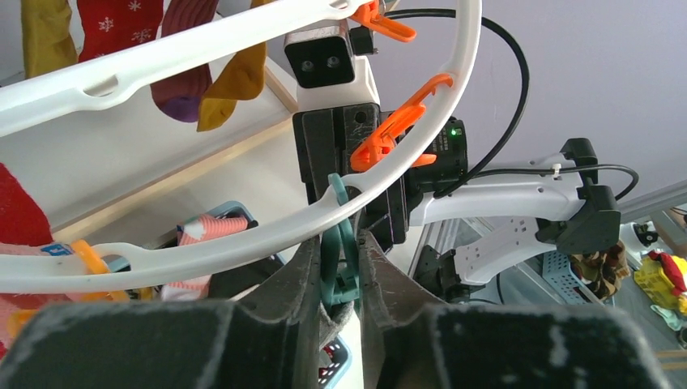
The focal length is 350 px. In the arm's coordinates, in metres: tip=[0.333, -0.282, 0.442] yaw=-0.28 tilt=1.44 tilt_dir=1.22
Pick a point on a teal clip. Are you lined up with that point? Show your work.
Teal clip: pixel (338, 259)
Spot straight below the gripper: (187, 351)
Error right in the image ≈ -0.009 m (measured in the arm's xy plane; from this camera angle, the point appears right of the landing spot)
Error up in the image ≈ -0.017 m (measured in the arm's xy plane; from this camera angle, the point appears above the landing spot)
Image right, in the arm's axes = (cos(yaw), sin(yaw)) = (cos(-0.28), sin(-0.28)) = (0.961, -0.276)
Image up, in the arm's axes = (-sin(yaw), cos(yaw)) = (0.276, 0.961)
Move = error right * image right + error up * image up = -0.009 * (0.961, -0.276) + (-0.017) * (0.276, 0.961) = (-0.013, -0.014) m
Goal = tip + move = (0.333, -0.282) + (-0.013, -0.014) = (0.320, -0.296) m
Distance to move = sqrt((-0.013)^2 + (-0.014)^2) = 0.019 m
Lined up (within 0.02 m)? 0.019 < 0.02, so yes
